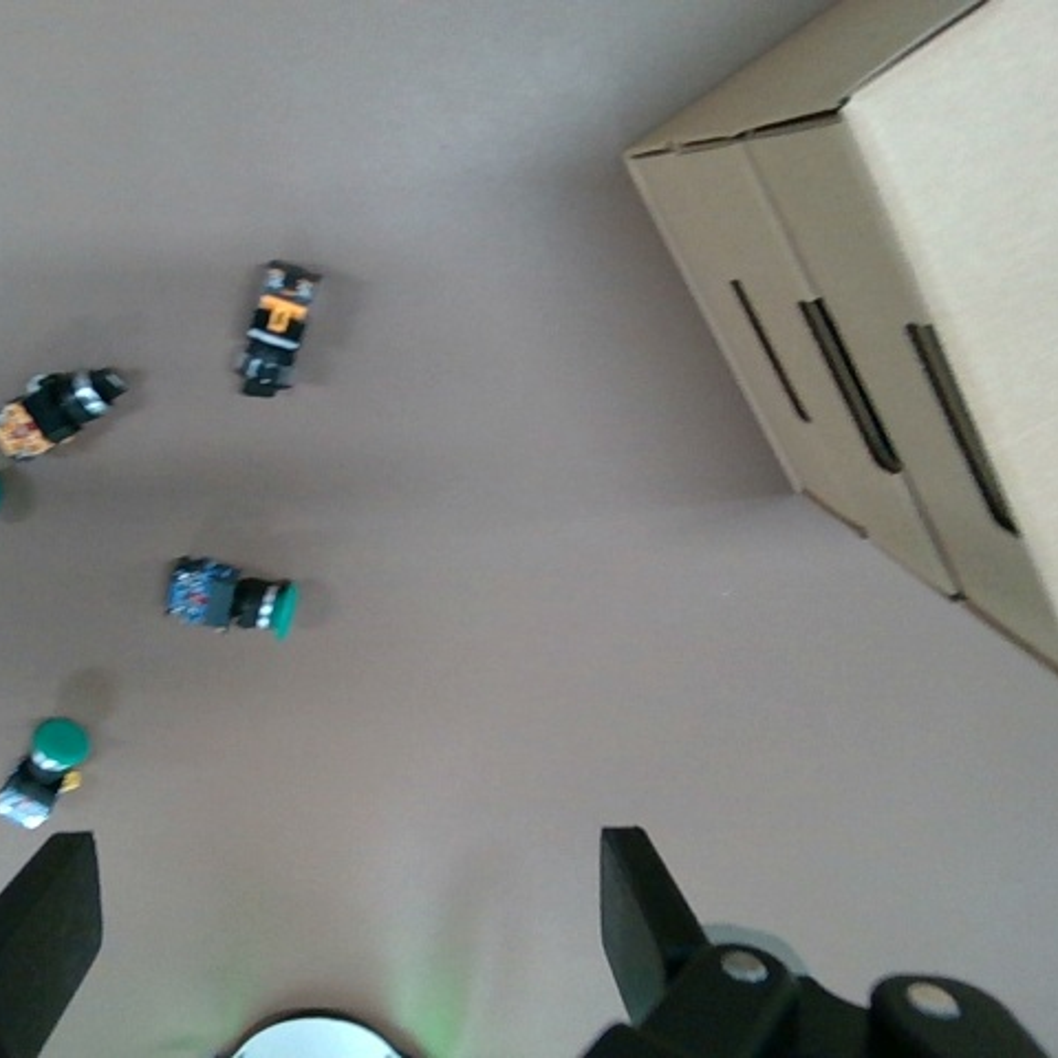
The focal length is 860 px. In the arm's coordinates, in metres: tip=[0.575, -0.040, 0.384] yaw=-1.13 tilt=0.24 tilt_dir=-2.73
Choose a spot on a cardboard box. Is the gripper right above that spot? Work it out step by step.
Cardboard box: pixel (889, 186)
Spot straight below the gripper: (386, 414)
Error right in the picture ≈ 0.156 m
Error up in the picture ≈ 0.121 m
Picture right, in the arm's axes = (cos(yaw), sin(yaw)) = (cos(-1.13), sin(-1.13)) = (0.427, -0.904)
Picture up, in the arm's axes = (-sin(yaw), cos(yaw)) = (0.904, 0.427)
Move = error right × picture right + error up × picture up = 0.156 × (0.427, -0.904) + 0.121 × (0.904, 0.427) = (0.176, -0.089) m
Goal = tip + move = (0.575, -0.040) + (0.176, -0.089) = (0.751, -0.129) m
Distance to move = √(0.176² + (-0.089)²) = 0.197 m
Lined up (within 0.02 m)? 0.197 ≥ 0.02, so no
